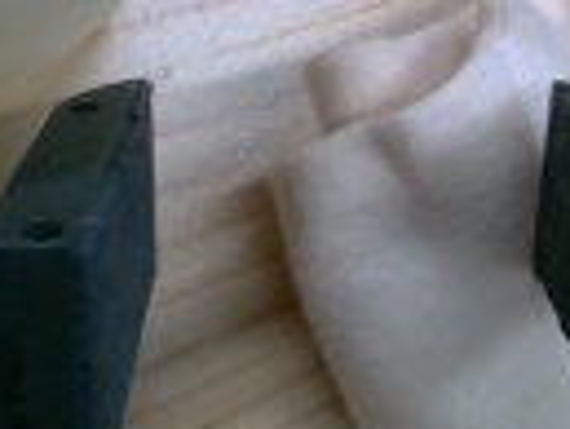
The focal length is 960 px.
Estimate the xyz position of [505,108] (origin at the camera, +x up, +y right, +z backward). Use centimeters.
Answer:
(1.3, 2.6, -11.3)

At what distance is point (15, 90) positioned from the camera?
11.8 centimetres

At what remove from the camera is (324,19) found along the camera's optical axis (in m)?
0.139

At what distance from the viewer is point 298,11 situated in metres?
0.138

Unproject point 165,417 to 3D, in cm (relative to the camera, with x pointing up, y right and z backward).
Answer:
(-2.3, -1.4, -11.3)

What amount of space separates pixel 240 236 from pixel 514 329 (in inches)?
1.43

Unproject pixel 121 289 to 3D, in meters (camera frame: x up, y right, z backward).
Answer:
(-0.006, -0.014, -0.081)

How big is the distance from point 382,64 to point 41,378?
2.73 inches

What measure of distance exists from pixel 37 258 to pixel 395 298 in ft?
0.145

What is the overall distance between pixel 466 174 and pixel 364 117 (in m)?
0.015

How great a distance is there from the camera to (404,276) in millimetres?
102

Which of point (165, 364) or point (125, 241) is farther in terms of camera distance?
point (165, 364)

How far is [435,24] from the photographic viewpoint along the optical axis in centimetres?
13.5

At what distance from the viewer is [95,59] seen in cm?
12.3

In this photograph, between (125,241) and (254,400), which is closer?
(125,241)

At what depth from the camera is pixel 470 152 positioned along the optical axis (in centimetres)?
10.9

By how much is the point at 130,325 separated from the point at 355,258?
0.088 feet

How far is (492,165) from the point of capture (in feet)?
0.359

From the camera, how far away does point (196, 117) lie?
0.415ft
